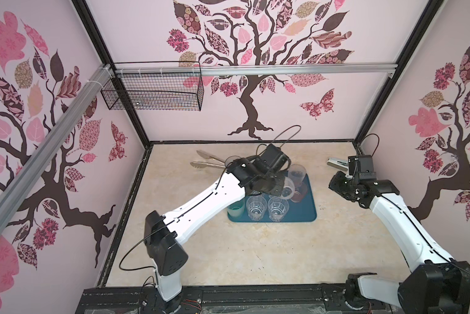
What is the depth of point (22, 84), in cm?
56.8
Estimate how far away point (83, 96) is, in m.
0.75
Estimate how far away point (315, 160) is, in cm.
115.7
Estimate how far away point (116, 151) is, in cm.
99.5
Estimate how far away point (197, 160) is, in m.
1.15
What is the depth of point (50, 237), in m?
0.66
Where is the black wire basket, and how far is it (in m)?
(138, 84), 0.952 m
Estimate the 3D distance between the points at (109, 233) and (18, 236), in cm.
39.0
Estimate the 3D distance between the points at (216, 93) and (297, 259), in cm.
79.5
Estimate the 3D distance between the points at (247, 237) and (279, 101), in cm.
65.3
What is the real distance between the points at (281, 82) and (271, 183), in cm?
58.2
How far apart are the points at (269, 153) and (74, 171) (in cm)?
65.9
